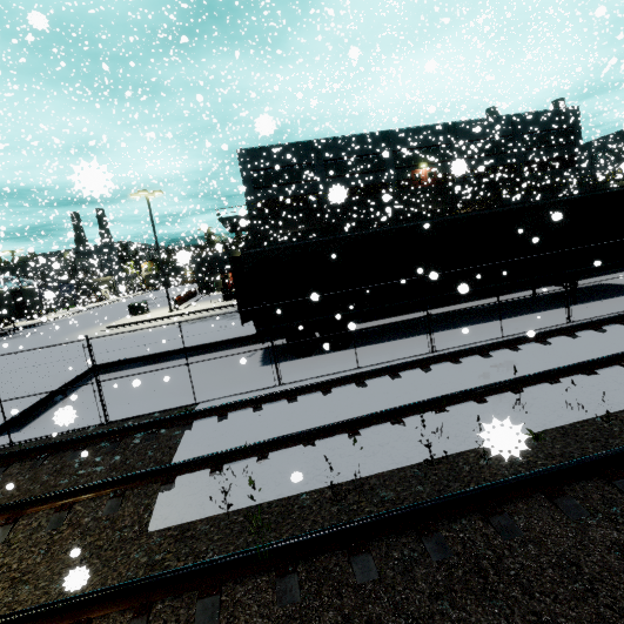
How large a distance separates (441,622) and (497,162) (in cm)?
4943

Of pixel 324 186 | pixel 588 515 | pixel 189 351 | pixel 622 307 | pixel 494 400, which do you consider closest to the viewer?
pixel 588 515

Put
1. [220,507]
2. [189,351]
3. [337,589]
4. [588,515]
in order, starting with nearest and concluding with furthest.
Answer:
[337,589], [588,515], [220,507], [189,351]

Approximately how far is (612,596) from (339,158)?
42.2 metres

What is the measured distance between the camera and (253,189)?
39675 mm

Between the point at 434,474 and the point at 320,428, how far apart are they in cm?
194

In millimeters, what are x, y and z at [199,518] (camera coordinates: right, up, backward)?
(-1502, -2728, -5197)

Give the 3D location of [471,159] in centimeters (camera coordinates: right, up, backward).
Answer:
(1864, 1796, -4269)

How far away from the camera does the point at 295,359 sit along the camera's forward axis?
43.1ft

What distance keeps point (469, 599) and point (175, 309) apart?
108 ft

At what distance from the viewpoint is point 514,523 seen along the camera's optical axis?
3.97 meters

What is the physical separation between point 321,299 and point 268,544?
9.34 m

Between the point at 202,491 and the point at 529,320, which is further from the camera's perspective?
the point at 529,320

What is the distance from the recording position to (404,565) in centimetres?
375

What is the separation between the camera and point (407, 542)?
158 inches

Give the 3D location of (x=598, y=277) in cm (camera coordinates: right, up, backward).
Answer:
(1392, 172, -1805)

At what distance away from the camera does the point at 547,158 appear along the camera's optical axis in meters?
43.9

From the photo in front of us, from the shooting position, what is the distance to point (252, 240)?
3973cm

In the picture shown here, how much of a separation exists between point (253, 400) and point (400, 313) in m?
11.2

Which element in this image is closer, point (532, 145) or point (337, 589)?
point (337, 589)

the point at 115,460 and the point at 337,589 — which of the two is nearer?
the point at 337,589

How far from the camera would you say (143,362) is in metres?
16.7

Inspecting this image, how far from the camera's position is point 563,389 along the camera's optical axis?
21.7 ft
